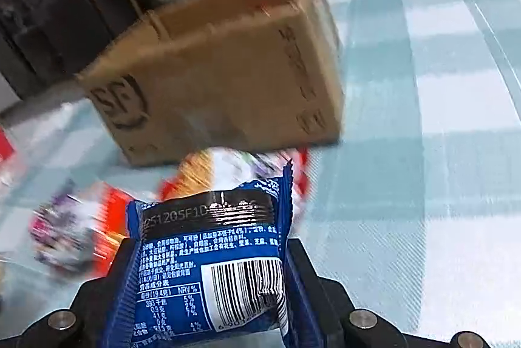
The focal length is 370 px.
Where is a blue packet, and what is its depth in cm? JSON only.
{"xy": [208, 251], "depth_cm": 10.3}
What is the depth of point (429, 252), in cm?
16.5
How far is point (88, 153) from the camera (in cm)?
44.4
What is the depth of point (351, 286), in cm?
17.4
